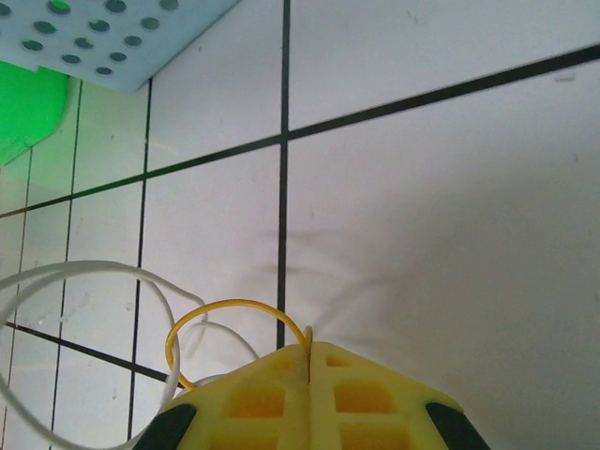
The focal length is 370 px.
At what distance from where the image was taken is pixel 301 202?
0.130m

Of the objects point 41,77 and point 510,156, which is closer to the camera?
point 510,156

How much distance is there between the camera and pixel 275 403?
7.1 cm

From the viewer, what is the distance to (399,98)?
111 millimetres

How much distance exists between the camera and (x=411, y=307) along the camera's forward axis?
10.2 centimetres

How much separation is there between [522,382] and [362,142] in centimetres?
7.7

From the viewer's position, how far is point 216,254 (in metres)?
0.157

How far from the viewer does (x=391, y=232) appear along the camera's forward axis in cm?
10.8

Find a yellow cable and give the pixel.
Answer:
[220,304]

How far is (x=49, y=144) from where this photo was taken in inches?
11.79

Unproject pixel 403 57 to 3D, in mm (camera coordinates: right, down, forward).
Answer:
(31, -52, 111)

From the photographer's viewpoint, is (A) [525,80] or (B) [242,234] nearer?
(A) [525,80]

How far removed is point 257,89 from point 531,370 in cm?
13.1

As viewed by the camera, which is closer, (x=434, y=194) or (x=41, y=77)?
(x=434, y=194)

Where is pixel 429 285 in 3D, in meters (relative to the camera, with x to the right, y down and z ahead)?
(0.035, 0.015, 0.100)

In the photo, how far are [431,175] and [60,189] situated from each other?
0.913 feet

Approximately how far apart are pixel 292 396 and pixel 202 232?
110 mm

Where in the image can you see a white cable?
(89,269)

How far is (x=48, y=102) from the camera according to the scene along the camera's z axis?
0.880 feet
